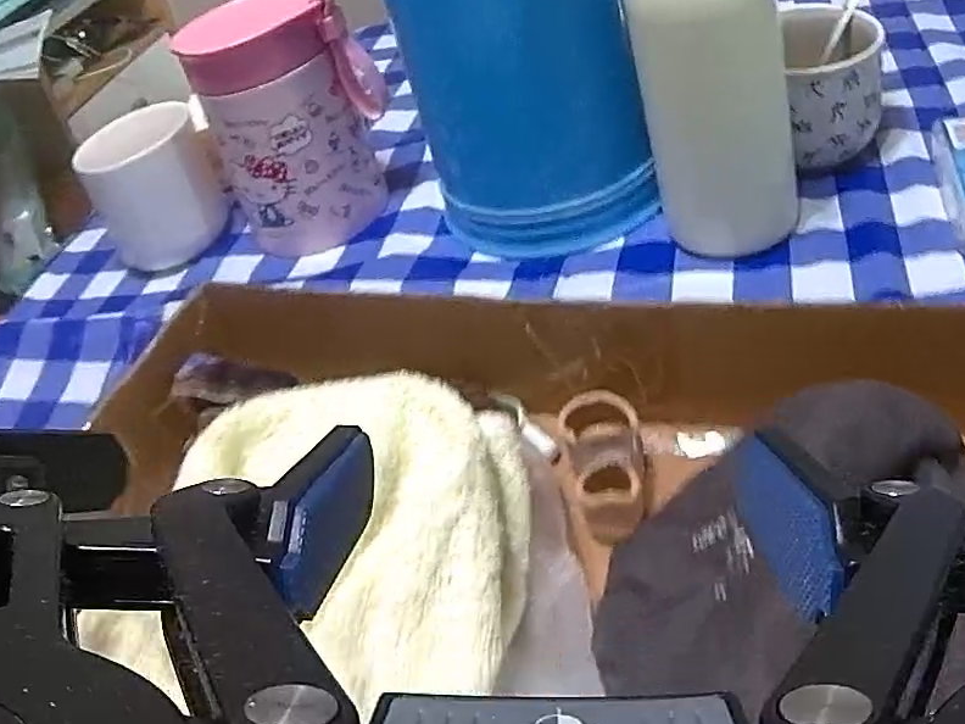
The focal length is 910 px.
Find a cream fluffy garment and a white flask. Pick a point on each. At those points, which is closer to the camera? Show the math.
Cream fluffy garment: pixel (420, 612), depth ~ 23.5 cm
White flask: pixel (704, 29), depth ~ 36.8 cm
Compare the depths: 23.5 < 36.8
Closer: cream fluffy garment
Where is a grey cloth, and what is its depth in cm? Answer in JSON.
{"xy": [691, 612], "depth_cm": 22.7}
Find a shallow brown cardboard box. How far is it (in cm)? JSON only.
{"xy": [678, 360], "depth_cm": 32.3}
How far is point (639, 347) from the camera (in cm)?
32.5
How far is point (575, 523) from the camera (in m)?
0.317
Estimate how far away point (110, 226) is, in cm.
51.8
